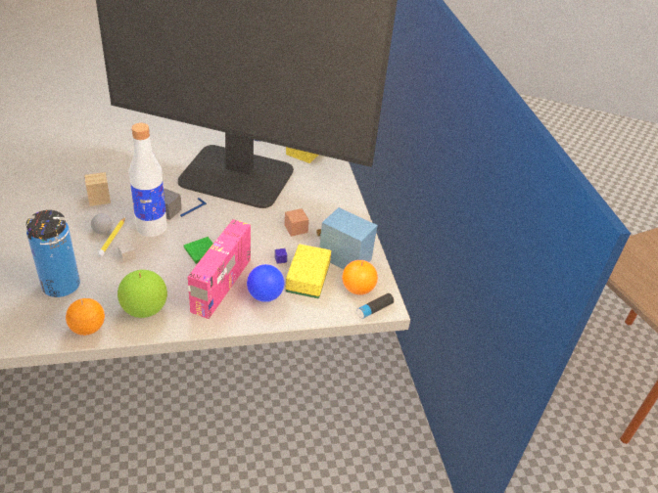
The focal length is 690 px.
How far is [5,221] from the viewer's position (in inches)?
52.89

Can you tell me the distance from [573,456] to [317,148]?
1.373 meters

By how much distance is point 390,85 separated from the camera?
2.326 m

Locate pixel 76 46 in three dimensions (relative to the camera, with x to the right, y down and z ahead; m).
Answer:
(-0.708, -0.563, 1.914)

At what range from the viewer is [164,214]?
4.383ft

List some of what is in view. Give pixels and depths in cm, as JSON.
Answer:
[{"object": "ball", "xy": [101, 223], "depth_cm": 131.2}, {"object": "block", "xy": [296, 222], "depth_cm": 135.8}]

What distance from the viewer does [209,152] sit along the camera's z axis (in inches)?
61.39

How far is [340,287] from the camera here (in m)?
1.284

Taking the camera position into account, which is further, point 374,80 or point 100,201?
point 100,201

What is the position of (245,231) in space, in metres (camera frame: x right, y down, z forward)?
(-0.151, -0.027, 1.243)

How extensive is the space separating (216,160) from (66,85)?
52.7cm

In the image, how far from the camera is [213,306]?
120.2 cm

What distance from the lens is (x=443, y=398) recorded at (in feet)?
6.770

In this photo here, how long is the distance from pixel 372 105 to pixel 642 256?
1282 millimetres

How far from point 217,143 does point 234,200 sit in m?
0.227

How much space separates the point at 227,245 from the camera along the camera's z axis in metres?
1.212

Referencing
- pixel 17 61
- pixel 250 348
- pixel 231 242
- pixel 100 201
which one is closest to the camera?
pixel 231 242
